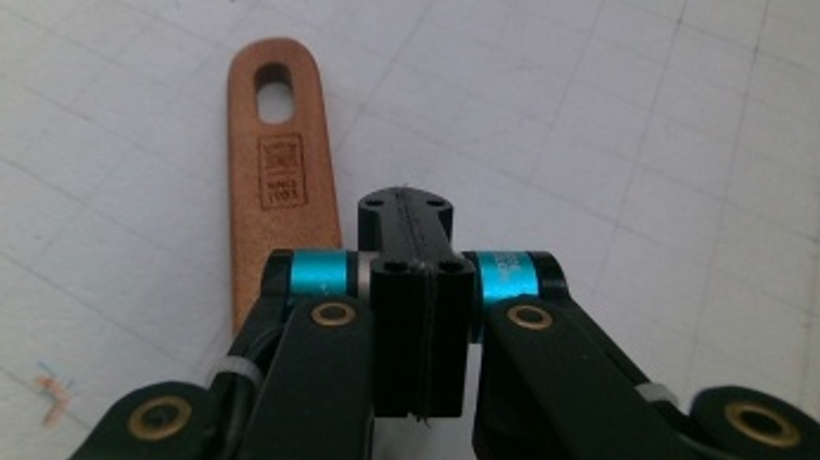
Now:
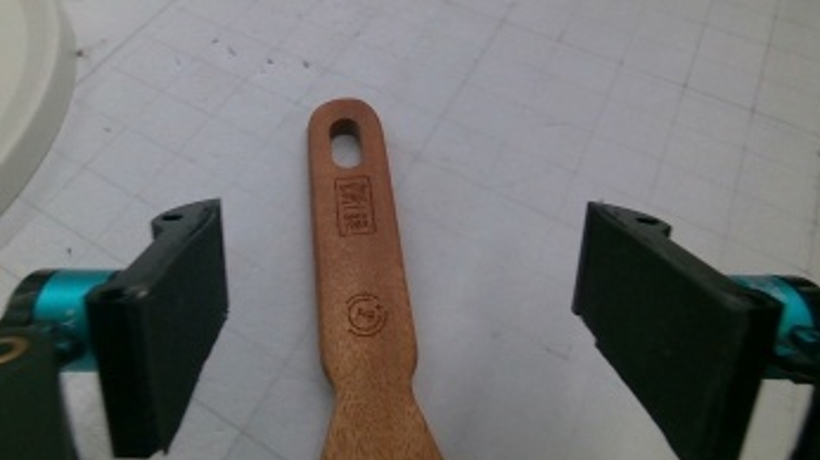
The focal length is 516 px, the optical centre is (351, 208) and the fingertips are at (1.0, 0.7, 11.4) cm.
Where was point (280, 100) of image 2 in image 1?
[198, 41]
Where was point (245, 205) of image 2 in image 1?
[150, 171]
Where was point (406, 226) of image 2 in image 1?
[348, 195]
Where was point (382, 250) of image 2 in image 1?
[314, 226]
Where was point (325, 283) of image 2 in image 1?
[242, 270]
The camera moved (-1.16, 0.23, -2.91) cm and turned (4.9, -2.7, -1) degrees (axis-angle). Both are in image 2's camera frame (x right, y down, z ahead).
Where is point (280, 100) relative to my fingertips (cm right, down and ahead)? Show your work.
In image 1: (198, 41)
Lens distortion: small
Without the rotation = (198, 41) rotated by (-4.9, 2.7, 1) degrees = (230, 88)
Parallax in x = 230 - 280 = -50 px
Pixels from centre = 230 - 351 = -121 px
Depth = (focal length * move right - pixels from centre * move ahead) / parallax = (516 * (-1.16) - (-121) * (-2.91)) / (-50) = (-598.56 - 352.11) / (-50) = -950.67 / (-50) = 19.0 cm
Right of the camera = (x - centre x) * depth / focal length = (280 - 351) * 19.0 / 516 = -2.6 cm
Down from the camera = (y - centre y) * depth / focal length = (100 - 208) * 19.0 / 516 = -4.0 cm
Offset = (right, down, depth) - fingertips = (-2.6, -4.0, 19.0) - (1.0, 0.7, 11.4) = (-3.6, -4.7, 7.6) cm
Between the fingers? no
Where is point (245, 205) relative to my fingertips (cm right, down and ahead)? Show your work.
In image 1: (150, 171)
Lens distortion: small
Without the rotation = (150, 171) rotated by (-4.9, 2.7, 1) degrees = (178, 212)
Parallax in x = 178 - 245 = -67 px
Pixels from centre = 178 - 351 = -173 px
Depth = (focal length * move right - pixels from centre * move ahead) / parallax = (516 * (-1.16) - (-173) * (-2.91)) / (-67) = (-598.56 - 503.43) / (-67) = -1101.99 / (-67) = 16.4 cm
Right of the camera = (x - centre x) * depth / focal length = (245 - 351) * 16.4 / 516 = -3.4 cm
Down from the camera = (y - centre y) * depth / focal length = (205 - 208) * 16.4 / 516 = -0.1 cm
Offset = (right, down, depth) - fingertips = (-3.4, -0.1, 16.4) - (1.0, 0.7, 11.4) = (-4.4, -0.8, 5.0) cm
Between the fingers? no
